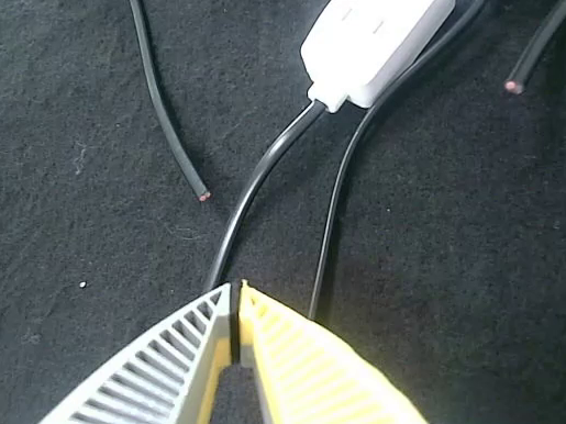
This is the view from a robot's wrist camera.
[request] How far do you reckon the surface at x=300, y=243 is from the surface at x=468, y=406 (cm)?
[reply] 6.6 centimeters.
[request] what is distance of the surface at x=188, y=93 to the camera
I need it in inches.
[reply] 7.5 inches.
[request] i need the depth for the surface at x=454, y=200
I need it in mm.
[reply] 152 millimeters.
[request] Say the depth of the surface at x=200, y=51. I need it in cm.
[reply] 19.4 centimeters.
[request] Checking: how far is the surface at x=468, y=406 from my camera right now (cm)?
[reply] 13.6 centimeters.
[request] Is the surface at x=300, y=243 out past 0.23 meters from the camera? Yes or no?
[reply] No.
